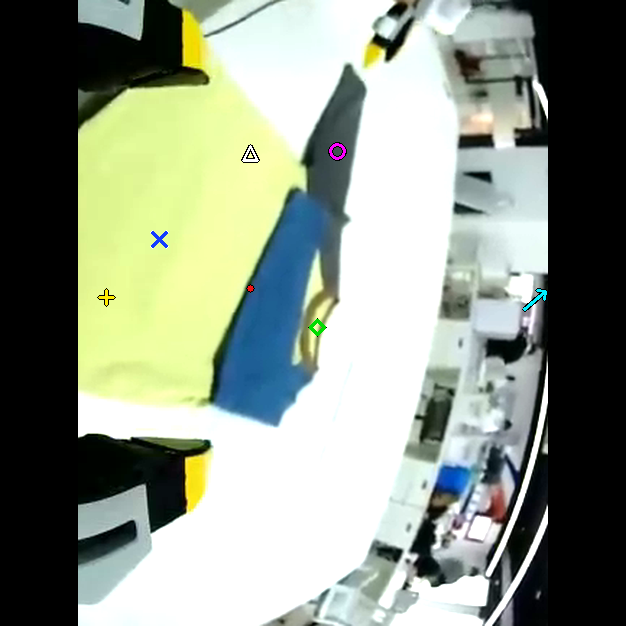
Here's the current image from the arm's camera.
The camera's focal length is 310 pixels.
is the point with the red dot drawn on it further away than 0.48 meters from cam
no
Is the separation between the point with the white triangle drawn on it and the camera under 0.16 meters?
no
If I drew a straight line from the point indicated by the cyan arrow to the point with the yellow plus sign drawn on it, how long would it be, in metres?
7.117 meters
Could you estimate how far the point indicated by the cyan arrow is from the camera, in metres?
5.168 meters
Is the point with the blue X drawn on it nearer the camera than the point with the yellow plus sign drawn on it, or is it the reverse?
the point with the yellow plus sign drawn on it
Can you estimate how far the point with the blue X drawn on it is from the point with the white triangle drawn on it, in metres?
0.156 meters
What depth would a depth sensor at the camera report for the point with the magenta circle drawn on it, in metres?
0.470 meters
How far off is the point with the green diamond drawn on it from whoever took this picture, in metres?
0.489 meters
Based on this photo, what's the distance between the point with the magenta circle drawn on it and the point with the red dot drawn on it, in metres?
0.292 meters
